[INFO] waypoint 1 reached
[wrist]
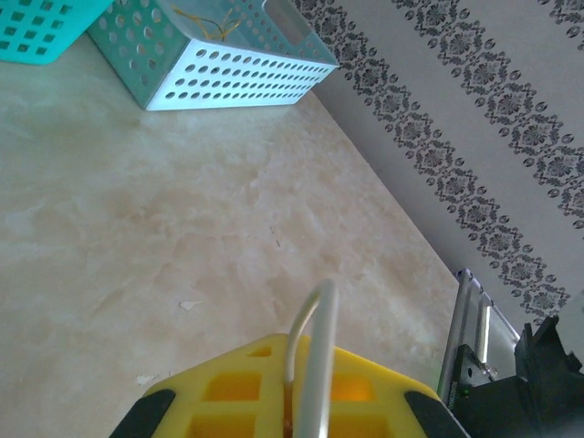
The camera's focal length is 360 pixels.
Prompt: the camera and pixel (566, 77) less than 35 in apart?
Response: yes

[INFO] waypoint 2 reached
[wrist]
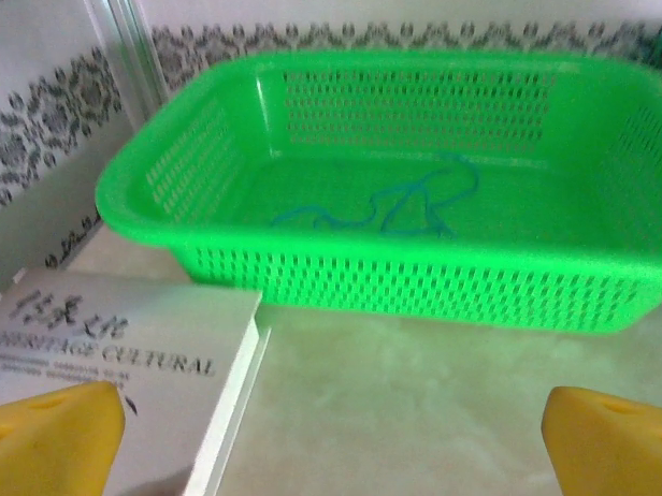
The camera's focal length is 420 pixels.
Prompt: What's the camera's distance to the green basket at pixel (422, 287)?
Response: 9.2 in

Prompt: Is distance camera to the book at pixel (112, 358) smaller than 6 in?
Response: no

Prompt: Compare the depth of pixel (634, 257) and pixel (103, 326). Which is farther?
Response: pixel (103, 326)

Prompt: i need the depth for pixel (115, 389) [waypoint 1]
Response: 6.9 in

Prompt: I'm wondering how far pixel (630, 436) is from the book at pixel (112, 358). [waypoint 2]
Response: 9.1 in

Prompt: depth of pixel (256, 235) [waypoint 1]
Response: 12.2 in

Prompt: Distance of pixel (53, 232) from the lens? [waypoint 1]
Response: 7.7 in

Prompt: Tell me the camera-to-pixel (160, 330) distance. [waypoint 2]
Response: 9.4 in

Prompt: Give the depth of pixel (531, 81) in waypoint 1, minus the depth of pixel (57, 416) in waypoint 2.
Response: 17.4 in

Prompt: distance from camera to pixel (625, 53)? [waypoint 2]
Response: 16.1 in

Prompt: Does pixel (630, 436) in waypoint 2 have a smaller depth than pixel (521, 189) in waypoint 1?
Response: yes

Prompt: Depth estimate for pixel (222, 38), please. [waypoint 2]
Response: 18.2 in

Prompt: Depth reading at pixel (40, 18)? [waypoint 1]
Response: 8.2 in

